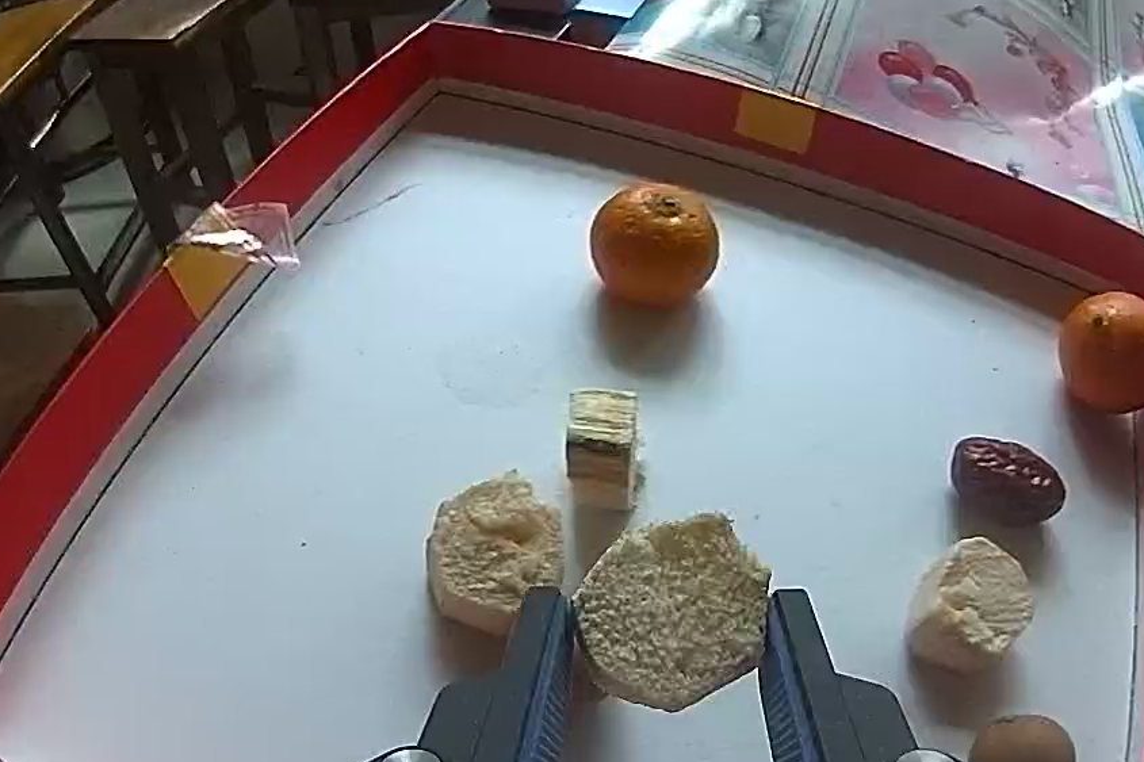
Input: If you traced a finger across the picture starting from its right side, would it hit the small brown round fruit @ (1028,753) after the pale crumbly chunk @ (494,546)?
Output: no
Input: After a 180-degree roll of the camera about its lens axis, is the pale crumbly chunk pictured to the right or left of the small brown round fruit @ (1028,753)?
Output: right
